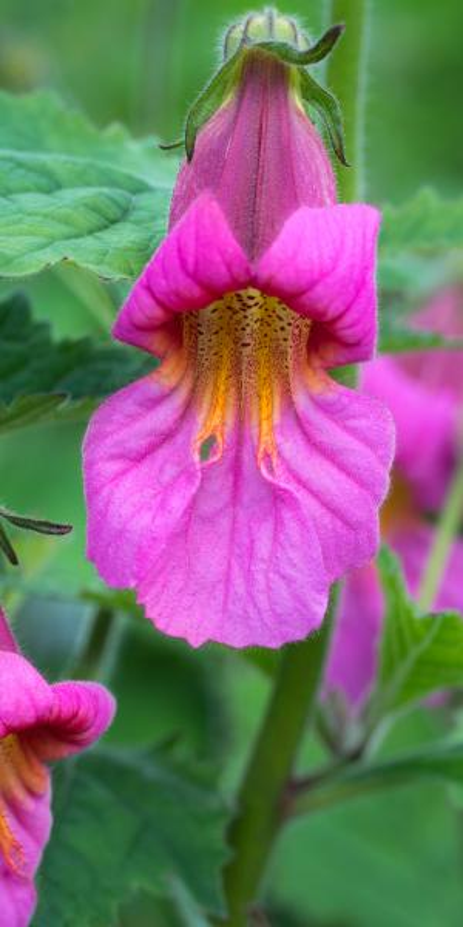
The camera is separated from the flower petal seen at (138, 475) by two hundred seventy-four millimetres.
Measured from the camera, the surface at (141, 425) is two hundred seventy-seven millimetres away.
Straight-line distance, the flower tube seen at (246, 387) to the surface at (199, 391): five millimetres.
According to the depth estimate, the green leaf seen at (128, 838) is three hundred twenty-eight millimetres from the camera.
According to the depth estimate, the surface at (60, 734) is two hundred seventy-nine millimetres from the camera.
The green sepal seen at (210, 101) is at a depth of two hundred eighty millimetres.
